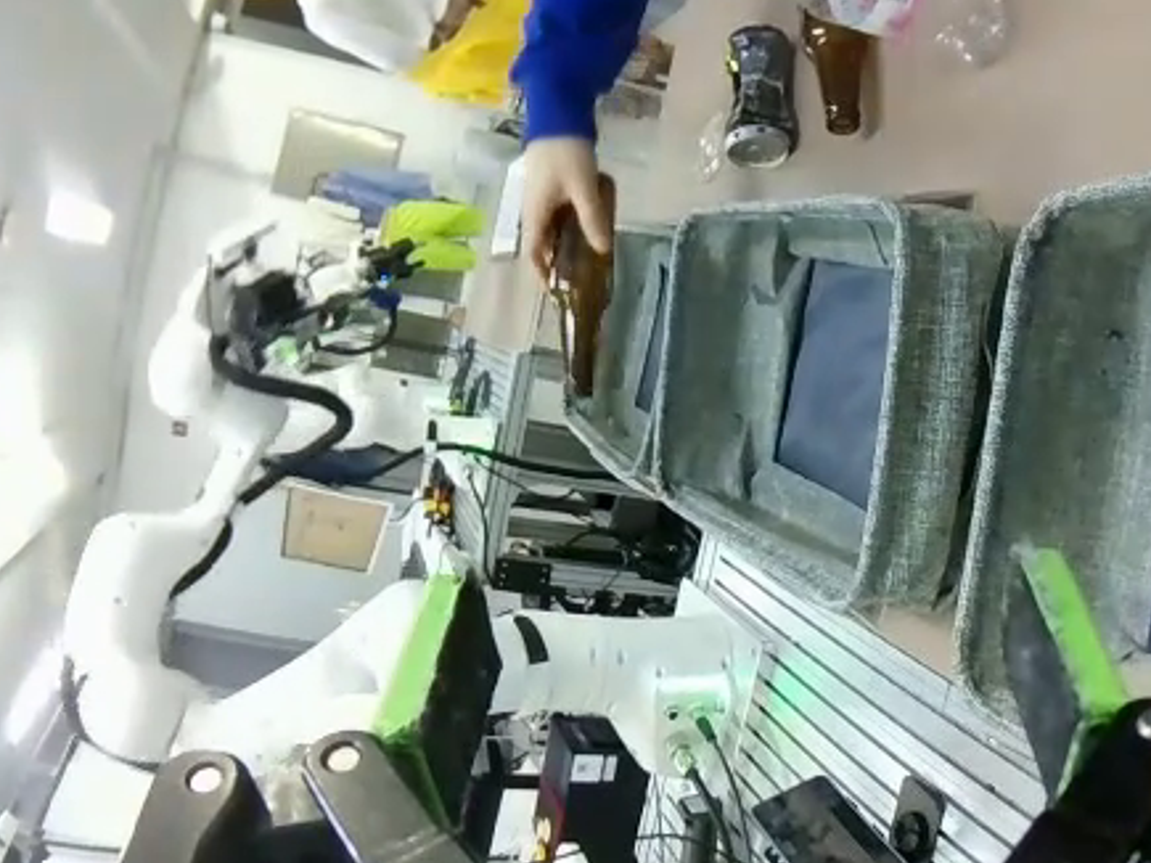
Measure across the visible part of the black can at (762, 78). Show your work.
Actual size ≈ 13.2 cm
Edges: (762, 25), (762, 168)
Apparent size = 168 - 25 = 143 px
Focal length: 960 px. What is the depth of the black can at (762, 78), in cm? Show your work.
Distance = focal length * actual size / apparent size = 960 * 13.2 / 143 = 88.6 cm
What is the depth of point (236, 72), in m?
5.439
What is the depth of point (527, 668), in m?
0.984
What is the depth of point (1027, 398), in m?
0.402
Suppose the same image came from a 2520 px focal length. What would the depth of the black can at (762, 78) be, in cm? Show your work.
Distance = focal length * actual size / apparent size = 2520 * 13.2 / 143 = 232.6 cm
